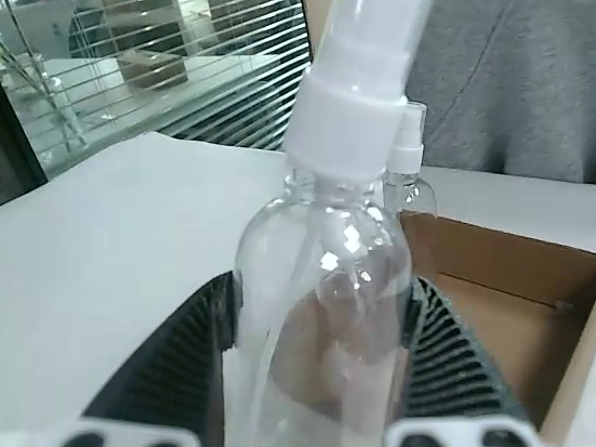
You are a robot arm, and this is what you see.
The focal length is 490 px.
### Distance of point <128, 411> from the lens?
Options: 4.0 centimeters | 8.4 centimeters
8.4 centimeters

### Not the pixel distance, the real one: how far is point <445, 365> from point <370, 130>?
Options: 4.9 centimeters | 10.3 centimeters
4.9 centimeters

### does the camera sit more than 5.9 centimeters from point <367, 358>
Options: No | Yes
Yes

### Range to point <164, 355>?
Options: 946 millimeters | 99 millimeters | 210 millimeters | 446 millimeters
99 millimeters

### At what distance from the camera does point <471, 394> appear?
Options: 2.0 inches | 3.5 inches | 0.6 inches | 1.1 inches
3.5 inches

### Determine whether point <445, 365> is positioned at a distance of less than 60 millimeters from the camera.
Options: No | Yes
No

